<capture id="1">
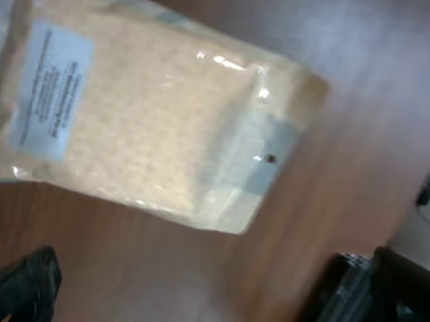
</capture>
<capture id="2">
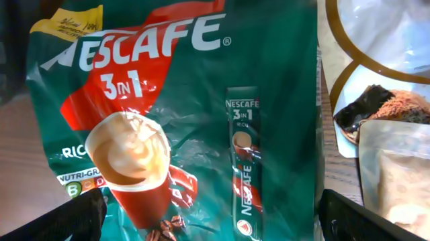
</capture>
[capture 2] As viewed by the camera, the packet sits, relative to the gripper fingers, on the right.
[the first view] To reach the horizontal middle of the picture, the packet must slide right.
